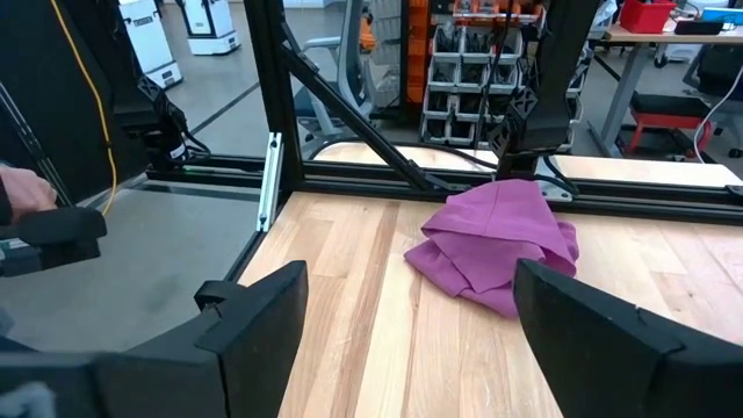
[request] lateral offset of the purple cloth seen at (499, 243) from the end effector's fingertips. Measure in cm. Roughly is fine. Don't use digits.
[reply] thirteen centimetres to the right
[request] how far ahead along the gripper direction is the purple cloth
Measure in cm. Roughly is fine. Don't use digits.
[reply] thirty centimetres
